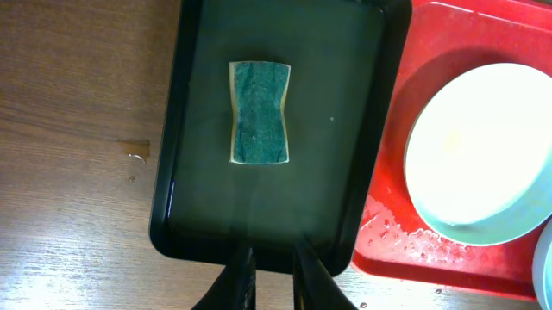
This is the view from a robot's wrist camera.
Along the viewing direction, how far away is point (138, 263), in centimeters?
28.9 centimeters
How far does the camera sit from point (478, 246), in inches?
12.6 inches
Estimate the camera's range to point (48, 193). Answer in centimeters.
27.2 centimeters
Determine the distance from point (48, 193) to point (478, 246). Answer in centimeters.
46.4 centimeters
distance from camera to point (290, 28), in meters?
0.264 meters
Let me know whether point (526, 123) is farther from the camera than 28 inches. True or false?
False
